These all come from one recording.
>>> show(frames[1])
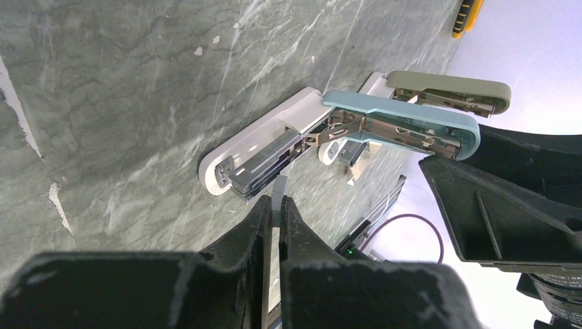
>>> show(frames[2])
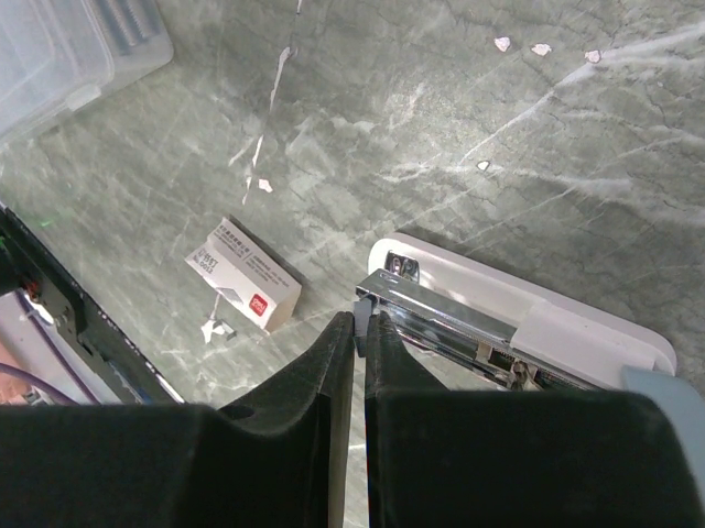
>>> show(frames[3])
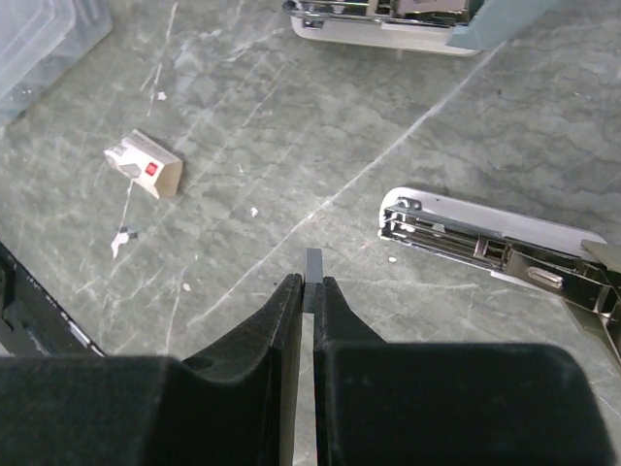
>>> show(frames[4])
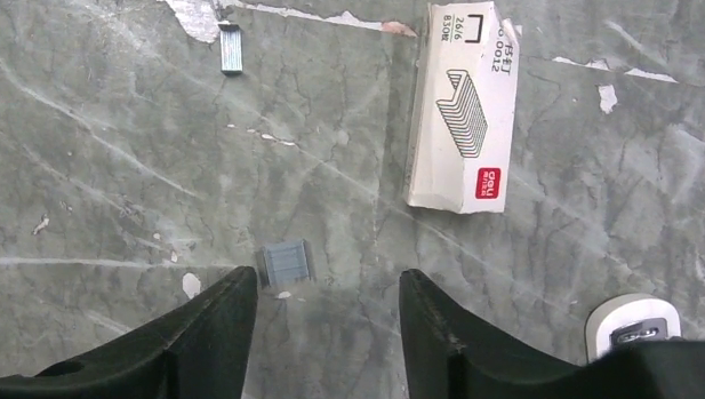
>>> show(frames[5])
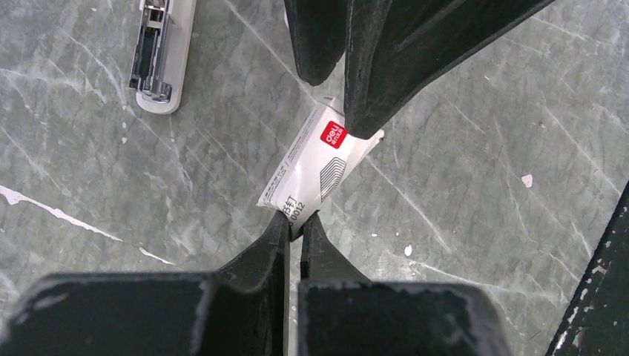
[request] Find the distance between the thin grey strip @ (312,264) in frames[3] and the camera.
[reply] About 151 millimetres.
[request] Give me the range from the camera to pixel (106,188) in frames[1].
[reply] About 133 millimetres.
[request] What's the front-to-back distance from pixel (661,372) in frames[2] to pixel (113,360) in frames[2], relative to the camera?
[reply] About 331 millimetres.
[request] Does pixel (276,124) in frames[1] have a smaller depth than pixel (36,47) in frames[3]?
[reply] Yes.
